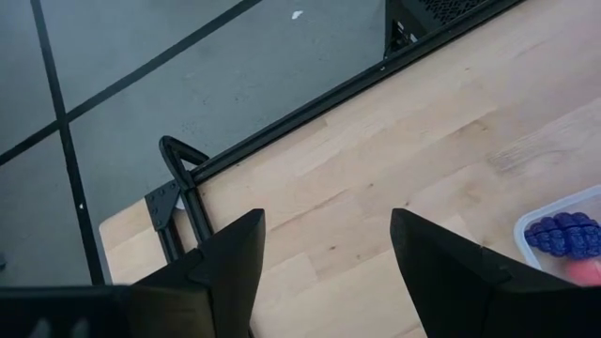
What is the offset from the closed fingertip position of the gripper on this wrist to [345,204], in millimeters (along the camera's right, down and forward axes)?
(47, 25, 302)

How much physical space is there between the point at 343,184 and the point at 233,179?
6.51 inches

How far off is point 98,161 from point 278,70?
1075 mm

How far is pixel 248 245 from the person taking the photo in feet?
0.270

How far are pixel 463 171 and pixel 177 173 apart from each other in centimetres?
39.1

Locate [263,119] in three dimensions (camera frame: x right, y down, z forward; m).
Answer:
(-0.184, -0.242, 1.416)

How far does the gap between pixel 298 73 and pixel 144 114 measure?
0.851 meters

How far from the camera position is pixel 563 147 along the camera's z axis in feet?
1.191

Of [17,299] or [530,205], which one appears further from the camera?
[530,205]

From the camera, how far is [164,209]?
1.473ft

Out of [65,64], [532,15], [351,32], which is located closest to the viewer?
[532,15]

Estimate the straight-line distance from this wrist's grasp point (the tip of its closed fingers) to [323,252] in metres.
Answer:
0.309

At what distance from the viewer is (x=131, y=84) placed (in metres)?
1.668

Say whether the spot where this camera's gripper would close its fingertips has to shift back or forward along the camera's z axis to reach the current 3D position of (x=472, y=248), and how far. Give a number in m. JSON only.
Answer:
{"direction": "back", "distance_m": 0.036}

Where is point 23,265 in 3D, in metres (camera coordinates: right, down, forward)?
(-1.469, 0.491, 1.579)

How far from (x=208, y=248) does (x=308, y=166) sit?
0.363m

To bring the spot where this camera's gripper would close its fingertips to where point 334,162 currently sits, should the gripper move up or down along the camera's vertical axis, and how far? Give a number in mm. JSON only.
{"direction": "up", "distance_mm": 31}

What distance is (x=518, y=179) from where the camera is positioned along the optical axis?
14.47 inches

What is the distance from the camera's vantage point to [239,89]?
1485 millimetres

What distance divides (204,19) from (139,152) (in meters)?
0.796

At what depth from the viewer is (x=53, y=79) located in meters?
1.832

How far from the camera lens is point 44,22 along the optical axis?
6.456 ft

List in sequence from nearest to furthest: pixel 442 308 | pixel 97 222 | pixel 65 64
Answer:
pixel 442 308 → pixel 97 222 → pixel 65 64

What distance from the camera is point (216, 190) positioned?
1.517 ft

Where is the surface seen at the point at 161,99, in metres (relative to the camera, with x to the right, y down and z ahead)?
(-0.741, -0.377, 1.591)

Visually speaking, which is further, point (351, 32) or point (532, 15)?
point (351, 32)

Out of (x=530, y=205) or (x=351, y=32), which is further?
(x=351, y=32)
